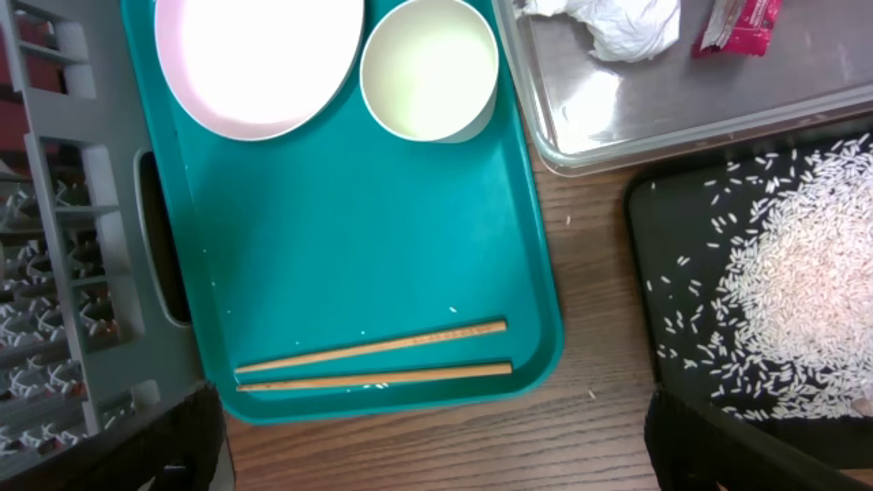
Query: In a frame centered on the tissue with image x pointing right, is the x coordinate of the white cup positive or negative? Return JSON.
Result: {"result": "negative"}
Query: After rotating the image 180 degrees, does the tissue appear to the left of the white cup? Return JSON.
Result: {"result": "yes"}
Query: To slide the red wrapper toward the centre of the photo, which side of it should I push, left or right? Return JSON.
Result: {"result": "right"}
Query: Turning the camera which way, right or left, would succeed in moving the red wrapper toward the centre of the frame? Return JSON.
Result: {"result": "right"}
